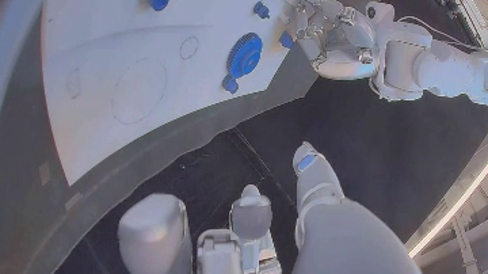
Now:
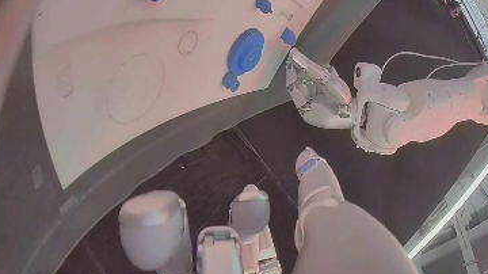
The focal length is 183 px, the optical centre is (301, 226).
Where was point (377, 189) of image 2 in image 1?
[376, 189]
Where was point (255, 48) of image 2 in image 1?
[254, 51]
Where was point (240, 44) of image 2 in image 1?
[239, 48]
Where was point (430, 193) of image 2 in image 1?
[429, 193]
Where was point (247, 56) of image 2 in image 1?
[246, 59]
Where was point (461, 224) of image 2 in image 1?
[461, 225]
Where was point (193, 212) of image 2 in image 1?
[193, 212]
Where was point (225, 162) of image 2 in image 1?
[225, 162]
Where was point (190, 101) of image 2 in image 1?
[191, 102]
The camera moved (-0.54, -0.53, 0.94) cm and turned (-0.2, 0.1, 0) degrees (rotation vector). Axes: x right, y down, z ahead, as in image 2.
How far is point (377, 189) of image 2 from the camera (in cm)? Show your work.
In image 1: (376, 189)
Lens distortion: too large to triangulate
Depth ≈ 96.5 cm
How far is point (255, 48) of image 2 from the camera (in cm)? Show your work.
In image 1: (254, 51)
Lens distortion: too large to triangulate
Depth ≈ 20.0 cm
